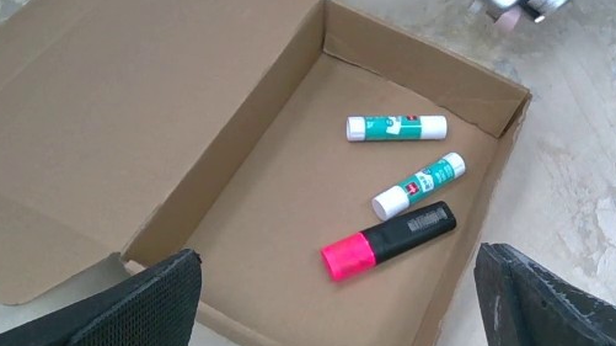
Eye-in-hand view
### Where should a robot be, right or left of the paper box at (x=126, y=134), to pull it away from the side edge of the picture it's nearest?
right

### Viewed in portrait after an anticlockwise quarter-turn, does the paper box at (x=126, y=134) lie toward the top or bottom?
bottom

